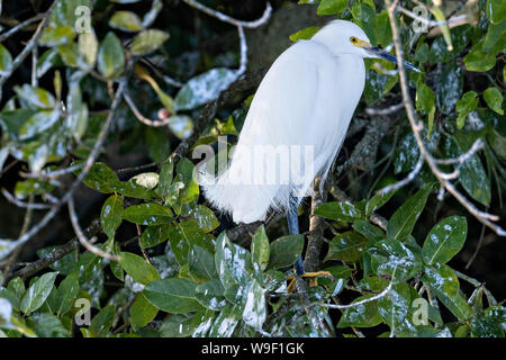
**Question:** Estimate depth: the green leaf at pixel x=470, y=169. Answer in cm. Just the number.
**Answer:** 128.9

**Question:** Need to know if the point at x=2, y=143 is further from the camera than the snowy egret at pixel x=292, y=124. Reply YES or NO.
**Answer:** NO

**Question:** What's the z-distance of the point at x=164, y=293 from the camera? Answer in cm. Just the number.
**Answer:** 104.8

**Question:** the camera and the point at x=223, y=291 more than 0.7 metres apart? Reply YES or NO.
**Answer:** YES

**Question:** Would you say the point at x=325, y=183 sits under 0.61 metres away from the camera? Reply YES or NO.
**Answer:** NO

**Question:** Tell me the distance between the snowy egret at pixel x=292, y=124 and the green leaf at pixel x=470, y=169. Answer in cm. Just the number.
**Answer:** 25.5

